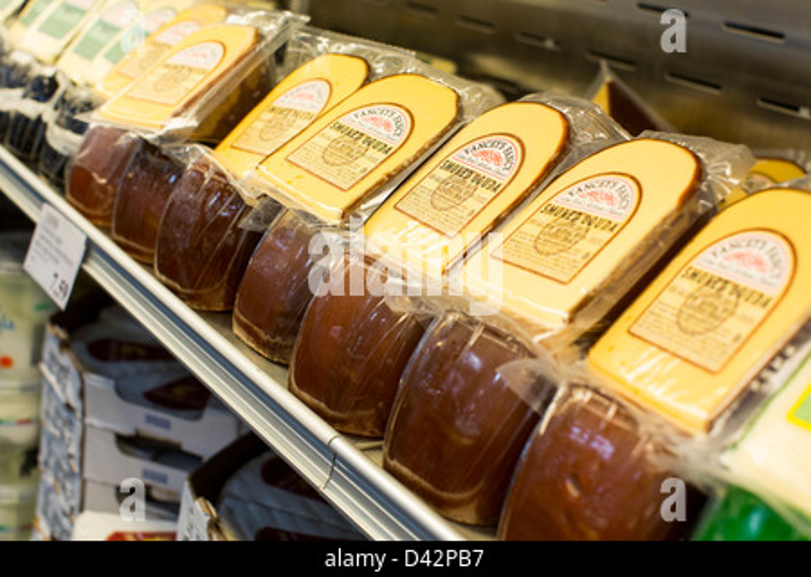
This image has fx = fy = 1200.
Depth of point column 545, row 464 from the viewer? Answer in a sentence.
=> Looking through the camera, point column 545, row 464 is about 15.8 in away.
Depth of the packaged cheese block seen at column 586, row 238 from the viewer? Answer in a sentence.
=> Looking through the camera, the packaged cheese block seen at column 586, row 238 is about 17.1 in away.
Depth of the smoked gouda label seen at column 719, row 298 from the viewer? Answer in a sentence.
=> Looking through the camera, the smoked gouda label seen at column 719, row 298 is about 15.9 in away.
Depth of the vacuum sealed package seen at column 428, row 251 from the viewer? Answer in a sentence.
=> Looking through the camera, the vacuum sealed package seen at column 428, row 251 is about 18.2 in away.
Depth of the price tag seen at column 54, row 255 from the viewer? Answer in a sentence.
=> Looking through the camera, the price tag seen at column 54, row 255 is about 24.8 in away.
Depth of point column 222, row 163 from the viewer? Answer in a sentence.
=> Looking through the camera, point column 222, row 163 is about 21.8 in away.
